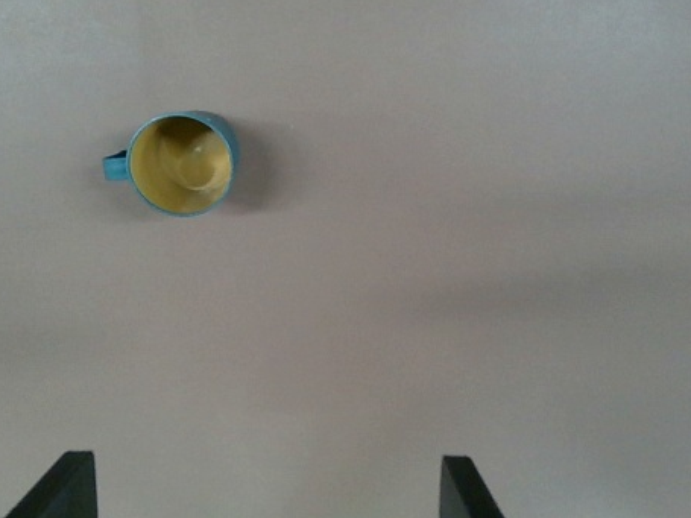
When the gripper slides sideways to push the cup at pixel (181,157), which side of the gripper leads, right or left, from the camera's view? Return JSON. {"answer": "left"}
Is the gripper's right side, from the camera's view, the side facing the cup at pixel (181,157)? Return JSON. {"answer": "no"}
